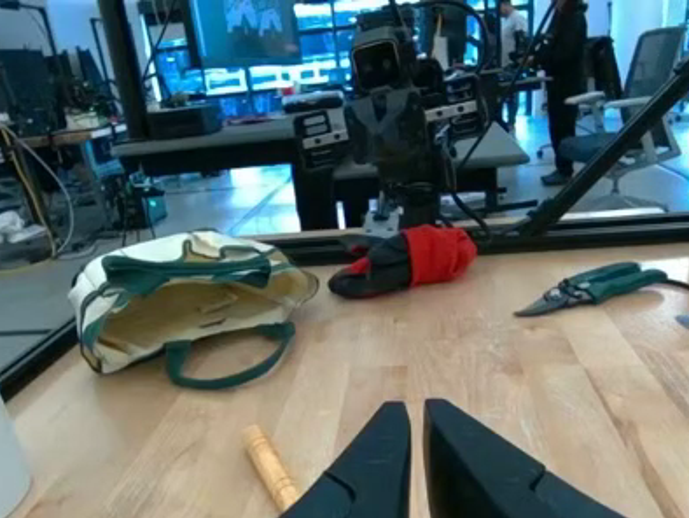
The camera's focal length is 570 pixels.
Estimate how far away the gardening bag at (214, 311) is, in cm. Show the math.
Physical size ~ 20.5 cm
Edge pixels: (72, 288), (292, 324)
Size in pixels = sqrt((292 - 72)**2 + (324 - 288)**2) = 223 px
Depth = focal length * physical size / size in pixels = 570 * 20.5 / 223 = 52.4 cm
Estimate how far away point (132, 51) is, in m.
1.056
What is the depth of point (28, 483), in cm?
37.5
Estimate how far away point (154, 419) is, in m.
0.441
